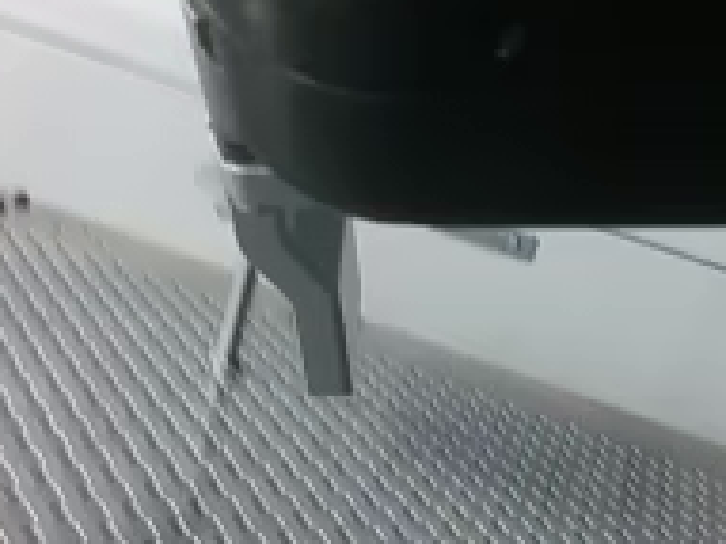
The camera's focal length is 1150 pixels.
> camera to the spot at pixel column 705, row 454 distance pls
70.4 centimeters
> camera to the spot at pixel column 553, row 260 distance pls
119.1 centimeters
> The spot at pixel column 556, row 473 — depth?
61.8 centimeters
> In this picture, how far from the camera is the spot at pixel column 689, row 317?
116.0 centimeters
